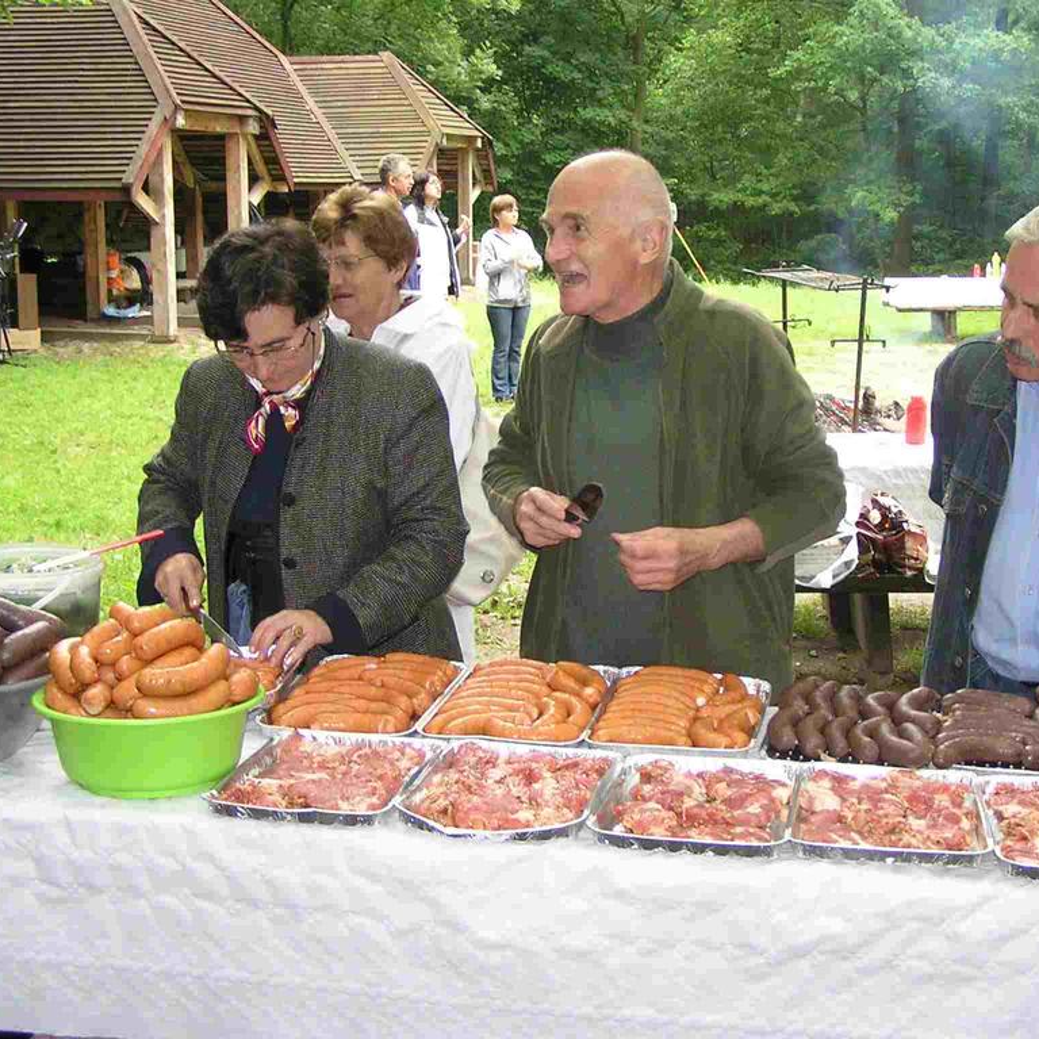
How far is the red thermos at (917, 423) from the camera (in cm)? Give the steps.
Opposite edges: (917, 395), (914, 445)
True span across the view ~ 26.3 cm
Apparent span = sqrt((917 - 914)**2 + (445 - 395)**2) = 50 px
Focal length ~ 1410 px
Distance from the camera = focal length * true span / apparent span = 1410 * 26.3 / 50 = 741.7 cm
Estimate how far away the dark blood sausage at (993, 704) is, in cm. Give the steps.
Opposite edges: (941, 701), (1033, 702)
True span across the view ~ 19.0 cm
Apparent span = sqrt((1033 - 941)**2 + (702 - 701)**2) = 92 px
Distance from the camera = focal length * true span / apparent span = 1410 * 19.0 / 92 = 291.2 cm
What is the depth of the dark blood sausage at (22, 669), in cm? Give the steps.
Opposite edges: (1, 679), (48, 662)
True span across the view ~ 9.3 cm
Apparent span = sqrt((48 - 1)**2 + (679 - 662)**2) = 50 px
Distance from the camera = focal length * true span / apparent span = 1410 * 9.3 / 50 = 262.3 cm
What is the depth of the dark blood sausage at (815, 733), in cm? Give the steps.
Opposite edges: (814, 711), (814, 760)
True span across the view ~ 9.7 cm
Apparent span = 760 - 711 = 49 px
Distance from the camera = focal length * true span / apparent span = 1410 * 9.7 / 49 = 279.1 cm
